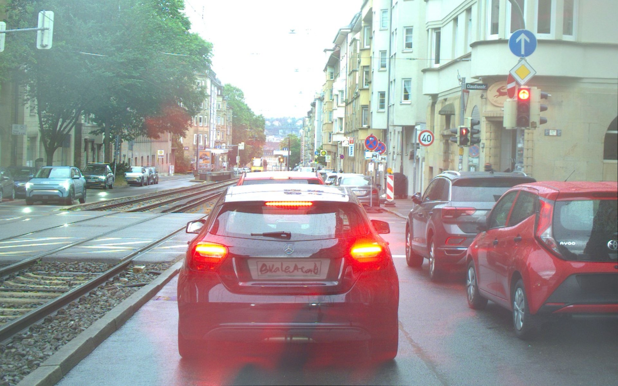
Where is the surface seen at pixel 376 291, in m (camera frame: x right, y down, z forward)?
(0.53, 0.78, 8.44)

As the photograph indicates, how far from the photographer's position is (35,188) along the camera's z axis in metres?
44.1

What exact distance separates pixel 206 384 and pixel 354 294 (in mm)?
1303

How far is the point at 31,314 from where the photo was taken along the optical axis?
12716mm

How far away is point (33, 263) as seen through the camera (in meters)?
17.1

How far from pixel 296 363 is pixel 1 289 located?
23.3 ft

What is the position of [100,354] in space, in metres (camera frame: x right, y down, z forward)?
(-1.73, 1.37, 9.24)

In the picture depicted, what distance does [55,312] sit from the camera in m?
11.8

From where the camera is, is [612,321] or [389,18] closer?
[612,321]

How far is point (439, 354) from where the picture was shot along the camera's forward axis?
27.9ft

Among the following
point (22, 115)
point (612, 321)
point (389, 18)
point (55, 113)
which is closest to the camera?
point (612, 321)

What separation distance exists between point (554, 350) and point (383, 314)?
2.18 m

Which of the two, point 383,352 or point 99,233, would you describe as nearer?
point 383,352

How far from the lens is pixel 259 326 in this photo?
8298mm

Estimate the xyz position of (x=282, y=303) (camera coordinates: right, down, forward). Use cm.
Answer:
(-19, 86, 839)

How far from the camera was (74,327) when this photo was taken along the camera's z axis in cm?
1097

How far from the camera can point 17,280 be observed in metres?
15.9

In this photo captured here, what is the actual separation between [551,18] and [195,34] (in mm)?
39632

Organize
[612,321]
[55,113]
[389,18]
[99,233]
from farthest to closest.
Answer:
[389,18]
[55,113]
[99,233]
[612,321]

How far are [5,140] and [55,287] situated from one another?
50434 mm

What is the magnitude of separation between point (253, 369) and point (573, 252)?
128 inches

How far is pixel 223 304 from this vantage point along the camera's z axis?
846 cm
